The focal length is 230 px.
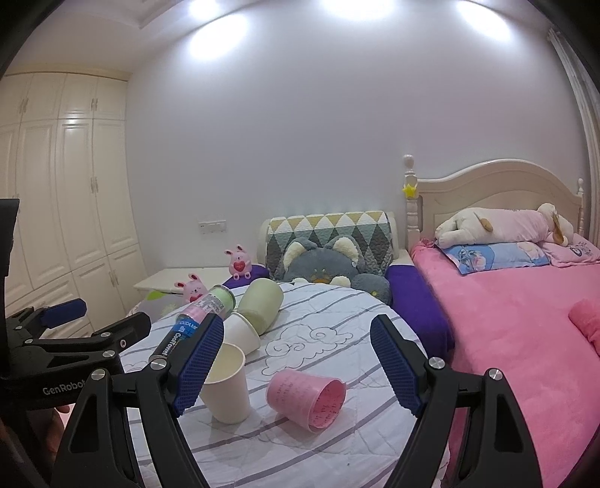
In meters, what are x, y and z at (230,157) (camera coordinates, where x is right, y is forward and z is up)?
(-0.409, 1.322, 0.629)

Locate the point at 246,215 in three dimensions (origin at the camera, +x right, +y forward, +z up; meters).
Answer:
(-0.313, 1.422, 0.262)

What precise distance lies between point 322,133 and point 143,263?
1.881 m

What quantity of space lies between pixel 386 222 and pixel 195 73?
167.3cm

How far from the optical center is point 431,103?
91.6 cm

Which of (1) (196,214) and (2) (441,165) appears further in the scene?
(1) (196,214)

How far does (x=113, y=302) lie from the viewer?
149.1cm

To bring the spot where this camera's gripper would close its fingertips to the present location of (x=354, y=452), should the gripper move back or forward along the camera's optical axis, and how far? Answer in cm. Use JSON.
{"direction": "forward", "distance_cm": 3.4}

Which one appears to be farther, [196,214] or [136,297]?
[136,297]

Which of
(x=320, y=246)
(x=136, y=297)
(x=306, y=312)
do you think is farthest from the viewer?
(x=136, y=297)

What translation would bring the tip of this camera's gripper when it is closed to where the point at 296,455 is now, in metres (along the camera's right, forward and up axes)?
(-0.001, 0.040, -0.162)

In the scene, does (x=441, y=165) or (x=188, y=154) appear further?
(x=188, y=154)

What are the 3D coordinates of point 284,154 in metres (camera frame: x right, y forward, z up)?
(-0.066, 1.237, 0.586)

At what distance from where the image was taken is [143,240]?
5.745ft

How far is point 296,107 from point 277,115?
12.2 cm

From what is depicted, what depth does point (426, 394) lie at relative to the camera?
2.47 inches

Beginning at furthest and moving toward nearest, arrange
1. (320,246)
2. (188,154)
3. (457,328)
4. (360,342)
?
(188,154), (320,246), (457,328), (360,342)

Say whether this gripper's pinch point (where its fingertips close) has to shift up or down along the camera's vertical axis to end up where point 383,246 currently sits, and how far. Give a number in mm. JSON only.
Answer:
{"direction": "up", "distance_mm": 91}

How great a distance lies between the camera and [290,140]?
1201 mm

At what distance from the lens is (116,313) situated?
1.499 meters

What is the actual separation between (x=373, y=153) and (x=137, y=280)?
213.3 cm

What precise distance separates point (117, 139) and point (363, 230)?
7.150ft

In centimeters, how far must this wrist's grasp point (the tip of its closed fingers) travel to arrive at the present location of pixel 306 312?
33.8

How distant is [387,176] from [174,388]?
50.64 inches

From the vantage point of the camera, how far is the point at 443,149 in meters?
0.990

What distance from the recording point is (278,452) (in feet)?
0.575

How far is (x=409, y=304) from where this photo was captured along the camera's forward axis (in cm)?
67.3
